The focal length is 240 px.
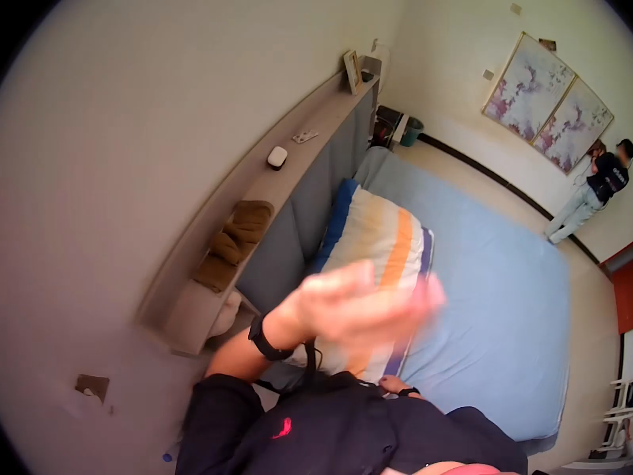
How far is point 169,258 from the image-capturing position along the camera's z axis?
425 mm

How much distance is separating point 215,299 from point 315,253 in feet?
1.949

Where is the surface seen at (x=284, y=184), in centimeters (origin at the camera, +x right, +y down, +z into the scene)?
(-8.9, -14.7, 66.5)

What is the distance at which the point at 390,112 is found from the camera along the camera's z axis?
1.644 meters

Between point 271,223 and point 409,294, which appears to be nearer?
point 271,223

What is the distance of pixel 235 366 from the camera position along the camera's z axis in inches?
11.16

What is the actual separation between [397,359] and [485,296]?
2.234 feet

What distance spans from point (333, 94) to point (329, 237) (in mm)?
626

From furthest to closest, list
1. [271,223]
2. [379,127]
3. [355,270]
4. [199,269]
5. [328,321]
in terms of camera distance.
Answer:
[379,127], [271,223], [199,269], [328,321], [355,270]

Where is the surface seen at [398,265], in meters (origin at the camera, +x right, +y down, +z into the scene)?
(0.325, 0.110, 0.921)

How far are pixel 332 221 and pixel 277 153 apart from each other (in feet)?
1.418

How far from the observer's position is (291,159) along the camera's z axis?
70.9 cm

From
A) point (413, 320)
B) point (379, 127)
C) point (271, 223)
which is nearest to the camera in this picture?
point (271, 223)

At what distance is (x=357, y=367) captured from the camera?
72.3 centimetres

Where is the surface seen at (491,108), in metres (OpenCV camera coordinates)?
(1.501, -1.182, 1.500)

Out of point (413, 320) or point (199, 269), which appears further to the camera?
point (413, 320)

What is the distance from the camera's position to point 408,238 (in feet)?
3.232

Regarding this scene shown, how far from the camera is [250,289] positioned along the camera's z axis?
60.9cm

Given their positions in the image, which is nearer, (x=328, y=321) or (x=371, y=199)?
(x=328, y=321)

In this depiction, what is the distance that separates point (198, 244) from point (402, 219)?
32.84 inches

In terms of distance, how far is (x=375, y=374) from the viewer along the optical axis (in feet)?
2.431

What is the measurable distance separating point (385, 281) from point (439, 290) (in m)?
0.328

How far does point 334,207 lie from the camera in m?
1.014
